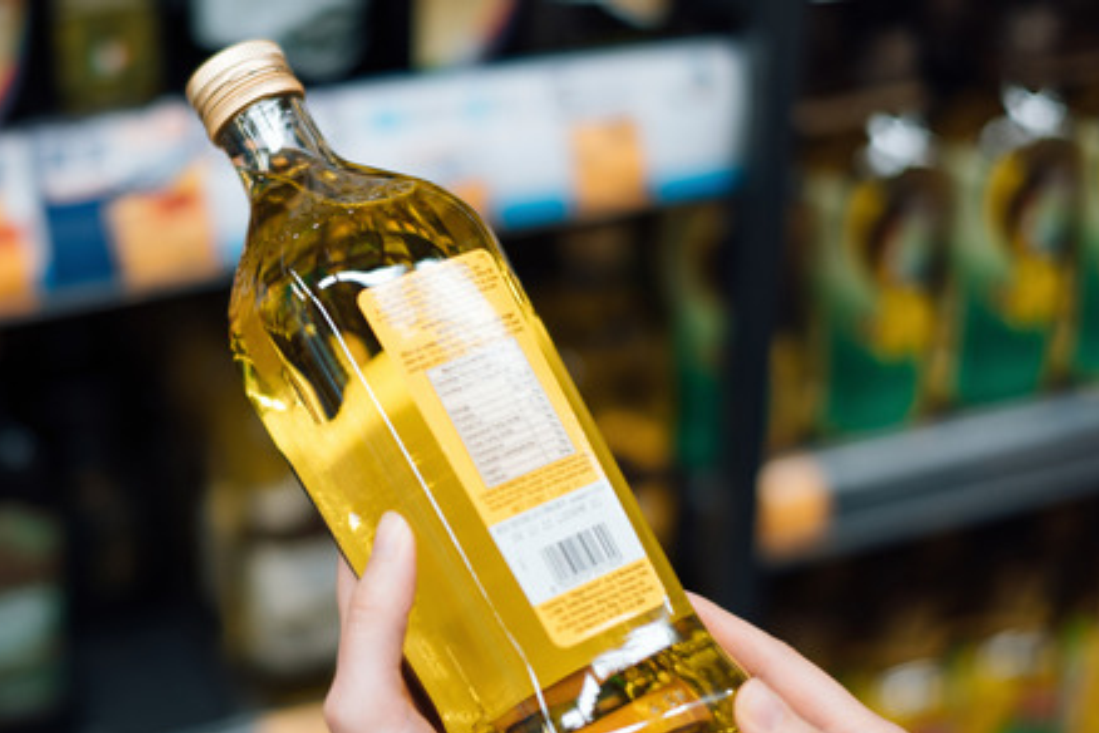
Tell me how long the gold bottle cap near (239, 81) is, end to end.
Options: 0.01 m | 0.02 m | 0.04 m | 0.07 m

0.04 m

Measure longest side of the bottle label near (515, 443).
Options: 0.10 m | 0.14 m

0.14 m

Tell me the width of the bottle label near (515, 443) in the real world.
Options: 0.08 m | 0.05 m | 0.14 m | 0.03 m

0.05 m

